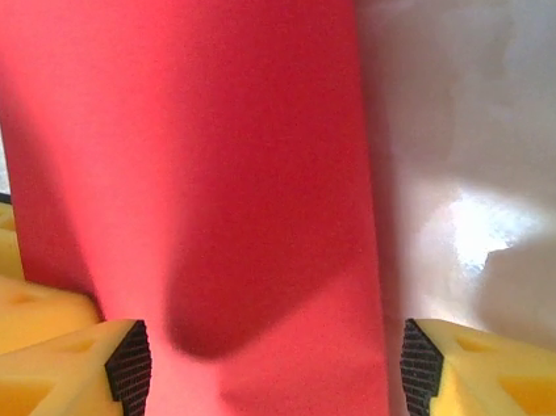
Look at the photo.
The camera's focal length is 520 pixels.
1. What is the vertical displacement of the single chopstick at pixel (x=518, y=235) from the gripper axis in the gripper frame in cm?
no single chopstick visible
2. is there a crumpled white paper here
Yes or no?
no
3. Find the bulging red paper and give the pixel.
(x=196, y=91)
